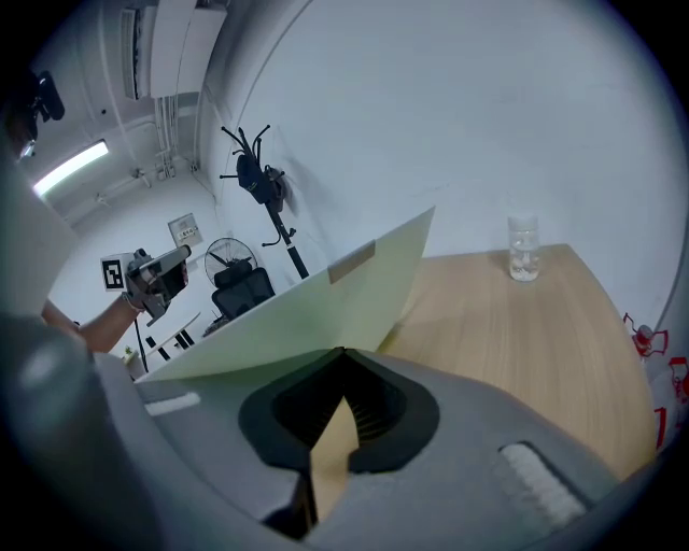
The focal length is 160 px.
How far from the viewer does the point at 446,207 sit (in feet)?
1.51

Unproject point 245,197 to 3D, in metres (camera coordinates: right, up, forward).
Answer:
(-0.978, 0.710, 1.404)

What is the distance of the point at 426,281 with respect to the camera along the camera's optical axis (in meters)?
0.45

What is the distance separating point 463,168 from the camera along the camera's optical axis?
370mm

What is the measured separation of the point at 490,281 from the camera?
0.32 metres

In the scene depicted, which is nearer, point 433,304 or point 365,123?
point 433,304

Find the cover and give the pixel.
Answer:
(323, 307)

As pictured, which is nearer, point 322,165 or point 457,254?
point 457,254

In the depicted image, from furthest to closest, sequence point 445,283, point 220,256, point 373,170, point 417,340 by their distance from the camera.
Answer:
point 220,256
point 373,170
point 445,283
point 417,340

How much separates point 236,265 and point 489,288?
63.88 inches

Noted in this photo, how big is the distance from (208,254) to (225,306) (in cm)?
109.7

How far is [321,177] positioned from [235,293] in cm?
114.2

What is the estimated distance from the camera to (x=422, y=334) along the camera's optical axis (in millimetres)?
292

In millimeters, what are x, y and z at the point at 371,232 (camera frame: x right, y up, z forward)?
(121, 158, 704)

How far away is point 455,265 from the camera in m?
0.45

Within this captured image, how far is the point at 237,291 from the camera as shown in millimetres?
1226

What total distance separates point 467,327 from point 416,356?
11.2 cm

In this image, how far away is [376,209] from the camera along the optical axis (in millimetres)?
634
